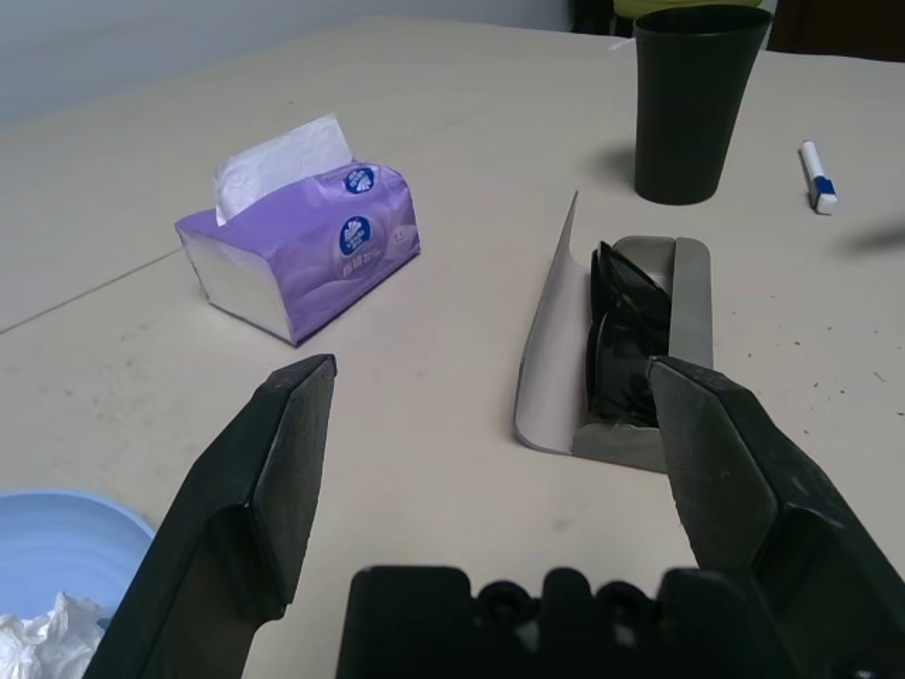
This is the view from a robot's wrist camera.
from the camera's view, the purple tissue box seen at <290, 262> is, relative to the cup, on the left.
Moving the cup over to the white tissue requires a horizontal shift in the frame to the left.
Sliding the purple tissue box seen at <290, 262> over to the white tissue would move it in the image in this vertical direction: up.
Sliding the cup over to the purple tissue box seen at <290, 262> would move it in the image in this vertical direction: down.
